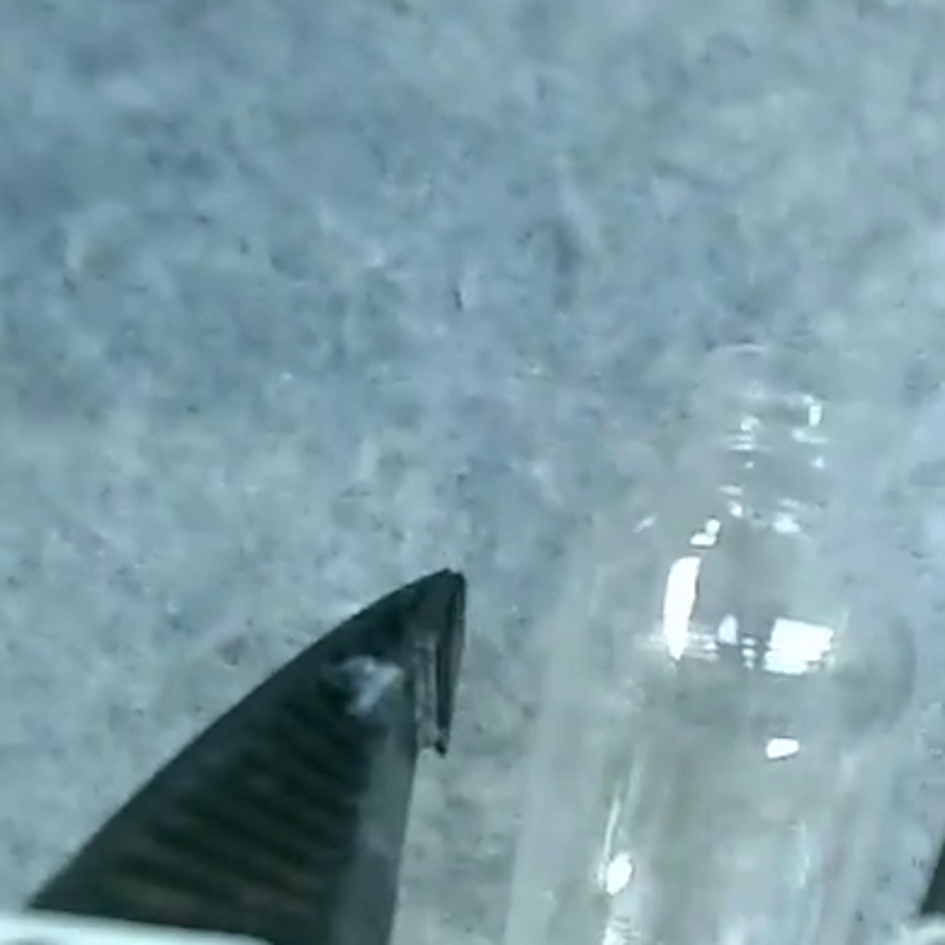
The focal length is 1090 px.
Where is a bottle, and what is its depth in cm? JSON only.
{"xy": [717, 744], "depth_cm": 14.4}
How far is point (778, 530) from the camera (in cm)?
14.1
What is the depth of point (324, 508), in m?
0.140
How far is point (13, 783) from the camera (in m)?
0.153
